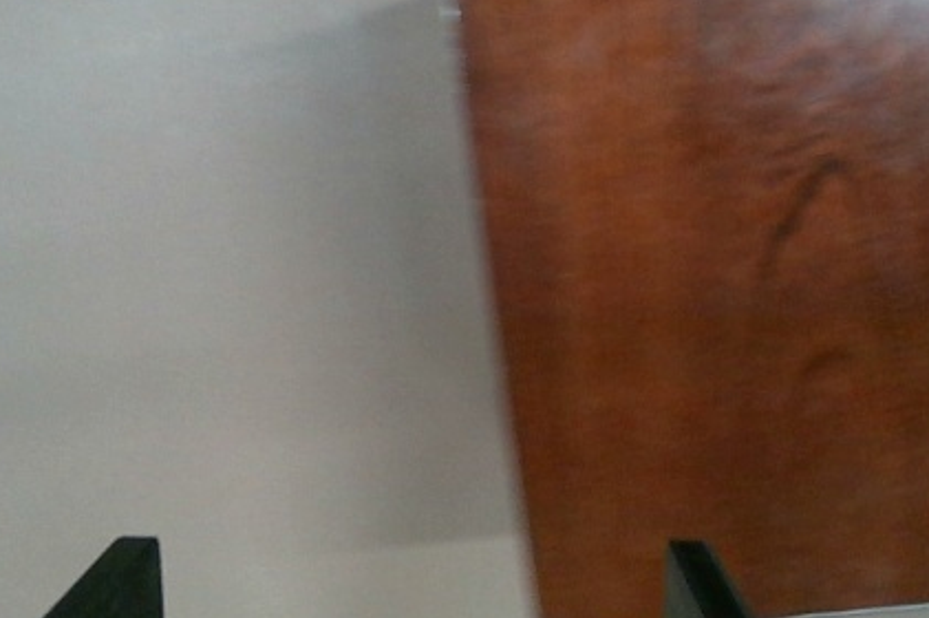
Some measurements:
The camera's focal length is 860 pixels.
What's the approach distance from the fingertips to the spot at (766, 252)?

Something like 225 millimetres.

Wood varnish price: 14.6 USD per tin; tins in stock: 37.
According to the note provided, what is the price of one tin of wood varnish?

14.6 USD

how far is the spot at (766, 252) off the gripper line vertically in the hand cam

Estimate: 47 millimetres up.

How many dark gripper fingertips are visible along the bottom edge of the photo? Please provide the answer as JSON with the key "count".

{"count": 2}

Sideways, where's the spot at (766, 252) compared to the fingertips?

From here, 145 millimetres right.

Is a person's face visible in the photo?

No, no face is visible.

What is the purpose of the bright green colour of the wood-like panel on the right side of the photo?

The panel is reddish-brown, not green.

